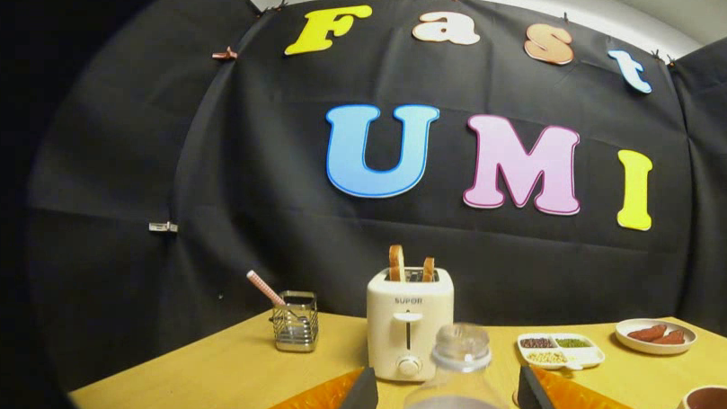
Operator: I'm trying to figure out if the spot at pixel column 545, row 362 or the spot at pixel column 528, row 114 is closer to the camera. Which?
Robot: spot at pixel column 545, row 362
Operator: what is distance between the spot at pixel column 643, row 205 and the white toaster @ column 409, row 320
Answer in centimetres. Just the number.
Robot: 94.3
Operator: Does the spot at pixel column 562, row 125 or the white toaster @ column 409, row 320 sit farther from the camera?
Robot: spot at pixel column 562, row 125
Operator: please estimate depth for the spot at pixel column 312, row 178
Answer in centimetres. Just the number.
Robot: 81.6
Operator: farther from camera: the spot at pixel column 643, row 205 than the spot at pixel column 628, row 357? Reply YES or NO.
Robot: YES.
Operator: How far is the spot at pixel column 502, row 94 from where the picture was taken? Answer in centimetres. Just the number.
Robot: 79.5
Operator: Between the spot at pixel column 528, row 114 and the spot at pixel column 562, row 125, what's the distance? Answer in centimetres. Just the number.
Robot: 11.9
